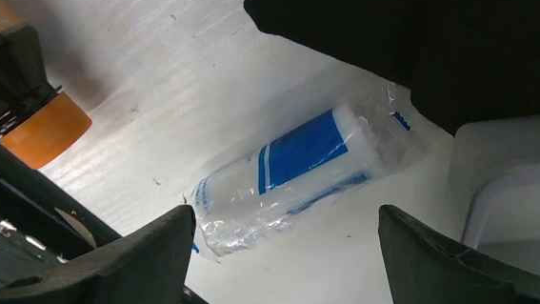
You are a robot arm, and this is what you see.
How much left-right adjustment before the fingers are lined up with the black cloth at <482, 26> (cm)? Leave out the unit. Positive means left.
-6.1
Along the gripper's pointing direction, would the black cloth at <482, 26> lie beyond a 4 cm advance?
no
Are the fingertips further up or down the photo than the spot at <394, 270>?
up
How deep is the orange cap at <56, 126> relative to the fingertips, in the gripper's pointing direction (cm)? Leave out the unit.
1.5
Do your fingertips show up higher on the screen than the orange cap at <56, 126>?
no
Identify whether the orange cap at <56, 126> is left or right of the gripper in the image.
left
